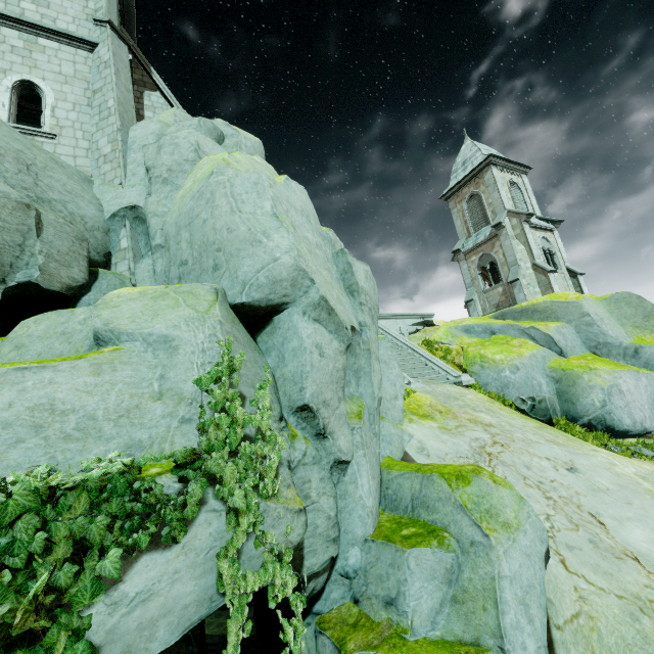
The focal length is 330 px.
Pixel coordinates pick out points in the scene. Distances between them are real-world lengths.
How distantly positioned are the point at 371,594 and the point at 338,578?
0.61 meters

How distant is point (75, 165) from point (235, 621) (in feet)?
41.9

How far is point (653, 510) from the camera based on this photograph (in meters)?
6.38

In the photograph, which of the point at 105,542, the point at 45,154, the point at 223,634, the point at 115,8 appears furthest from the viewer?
the point at 223,634

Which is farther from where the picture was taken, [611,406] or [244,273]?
[611,406]

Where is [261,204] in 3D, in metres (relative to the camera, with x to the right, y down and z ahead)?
(-1.16, -2.15, 5.77)

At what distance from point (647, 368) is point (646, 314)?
288 cm

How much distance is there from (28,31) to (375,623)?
18688 mm

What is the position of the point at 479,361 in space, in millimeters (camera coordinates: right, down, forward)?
(7022, 1574, 15031)

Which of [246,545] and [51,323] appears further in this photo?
[51,323]

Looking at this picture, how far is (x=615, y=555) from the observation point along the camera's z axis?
17.5 ft

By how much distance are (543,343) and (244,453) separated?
660 inches

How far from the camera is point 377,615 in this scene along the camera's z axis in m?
4.95

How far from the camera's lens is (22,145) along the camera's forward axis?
7.89 m

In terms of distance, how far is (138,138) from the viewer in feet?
34.5

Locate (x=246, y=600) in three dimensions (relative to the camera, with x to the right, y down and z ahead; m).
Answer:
(-0.76, 2.57, 3.08)

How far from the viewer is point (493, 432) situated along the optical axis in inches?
339

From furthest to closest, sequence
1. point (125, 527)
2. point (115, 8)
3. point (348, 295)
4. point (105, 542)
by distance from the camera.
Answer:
point (115, 8), point (348, 295), point (125, 527), point (105, 542)

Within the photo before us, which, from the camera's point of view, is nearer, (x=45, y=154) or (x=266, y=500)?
(x=266, y=500)

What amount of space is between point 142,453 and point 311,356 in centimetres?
261

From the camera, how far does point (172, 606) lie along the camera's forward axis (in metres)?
2.66

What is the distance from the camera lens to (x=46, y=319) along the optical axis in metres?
4.97

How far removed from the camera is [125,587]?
2.45m
